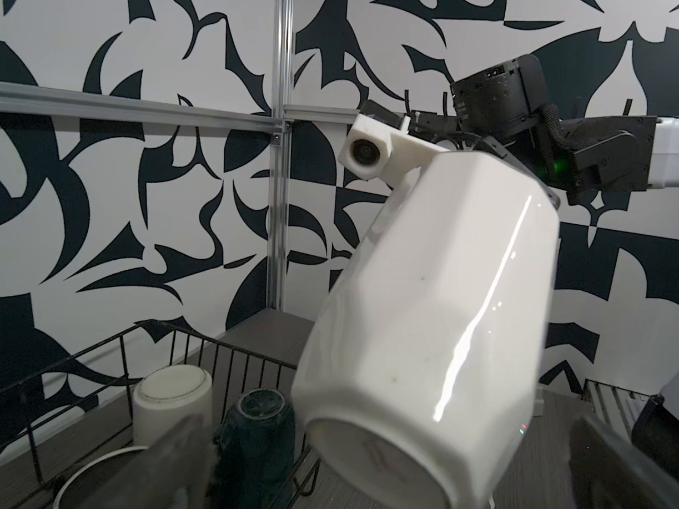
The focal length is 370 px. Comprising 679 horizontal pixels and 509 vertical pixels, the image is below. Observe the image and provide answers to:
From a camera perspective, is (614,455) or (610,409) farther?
(610,409)

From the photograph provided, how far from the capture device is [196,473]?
0.348ft

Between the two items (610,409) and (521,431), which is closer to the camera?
(521,431)

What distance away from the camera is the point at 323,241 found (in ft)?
3.011

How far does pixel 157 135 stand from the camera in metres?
0.653

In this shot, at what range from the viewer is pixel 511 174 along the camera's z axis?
0.141 m

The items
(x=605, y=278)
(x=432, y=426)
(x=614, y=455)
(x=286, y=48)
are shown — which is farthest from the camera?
(x=286, y=48)

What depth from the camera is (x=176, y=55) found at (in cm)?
64.5

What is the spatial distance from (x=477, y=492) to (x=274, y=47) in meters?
0.912

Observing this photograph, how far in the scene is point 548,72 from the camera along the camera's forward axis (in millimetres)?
612

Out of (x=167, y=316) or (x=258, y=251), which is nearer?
(x=167, y=316)

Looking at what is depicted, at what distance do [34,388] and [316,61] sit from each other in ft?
2.379

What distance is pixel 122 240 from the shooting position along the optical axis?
0.638 m

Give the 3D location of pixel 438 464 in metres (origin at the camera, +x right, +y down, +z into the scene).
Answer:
(0.025, 0.048, 0.092)

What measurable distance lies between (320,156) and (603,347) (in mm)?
702

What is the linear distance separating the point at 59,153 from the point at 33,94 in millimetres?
87

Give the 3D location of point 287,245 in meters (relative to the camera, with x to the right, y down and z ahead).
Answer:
(-0.123, -0.025, 0.968)

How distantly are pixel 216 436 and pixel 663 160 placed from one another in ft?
1.562

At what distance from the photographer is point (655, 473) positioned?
0.061 meters

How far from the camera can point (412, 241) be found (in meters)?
0.122

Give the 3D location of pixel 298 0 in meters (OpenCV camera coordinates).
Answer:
(-0.088, -0.538, 0.819)

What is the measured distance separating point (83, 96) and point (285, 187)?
0.466 m

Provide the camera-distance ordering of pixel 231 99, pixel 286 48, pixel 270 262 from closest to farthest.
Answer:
pixel 231 99 → pixel 286 48 → pixel 270 262
